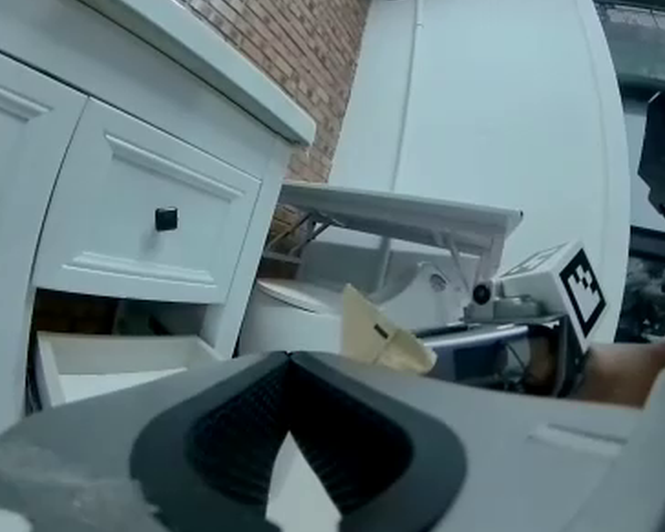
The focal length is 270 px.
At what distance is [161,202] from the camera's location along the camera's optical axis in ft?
0.991

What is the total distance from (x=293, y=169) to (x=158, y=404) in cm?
116.4

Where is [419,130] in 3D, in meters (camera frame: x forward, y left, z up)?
(1.173, -0.420, 0.601)

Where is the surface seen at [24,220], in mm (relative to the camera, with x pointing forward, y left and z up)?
(173, 308, 29)

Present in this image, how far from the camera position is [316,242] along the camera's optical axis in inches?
51.96

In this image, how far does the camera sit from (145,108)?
9.60 inches

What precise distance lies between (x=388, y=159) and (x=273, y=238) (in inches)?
25.81

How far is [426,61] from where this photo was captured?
45.44 inches

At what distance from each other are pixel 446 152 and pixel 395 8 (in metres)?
1.018

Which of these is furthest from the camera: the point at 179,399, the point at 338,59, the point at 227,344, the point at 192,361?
the point at 338,59

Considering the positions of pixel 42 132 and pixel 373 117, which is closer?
pixel 42 132

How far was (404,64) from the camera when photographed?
1.204m

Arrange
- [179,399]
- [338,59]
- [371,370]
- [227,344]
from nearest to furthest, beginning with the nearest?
[179,399]
[371,370]
[227,344]
[338,59]

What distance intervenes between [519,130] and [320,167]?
906 mm

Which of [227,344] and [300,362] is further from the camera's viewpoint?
[227,344]

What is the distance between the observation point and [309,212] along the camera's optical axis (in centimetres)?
98.6

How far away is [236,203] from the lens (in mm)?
405

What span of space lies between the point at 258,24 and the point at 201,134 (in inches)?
32.45

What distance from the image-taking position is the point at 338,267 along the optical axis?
50.20 inches

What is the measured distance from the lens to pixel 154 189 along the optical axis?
0.288m

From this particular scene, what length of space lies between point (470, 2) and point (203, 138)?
5.597 ft

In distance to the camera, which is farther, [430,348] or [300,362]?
[430,348]

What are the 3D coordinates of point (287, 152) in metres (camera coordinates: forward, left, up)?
(0.468, 0.078, 0.206)
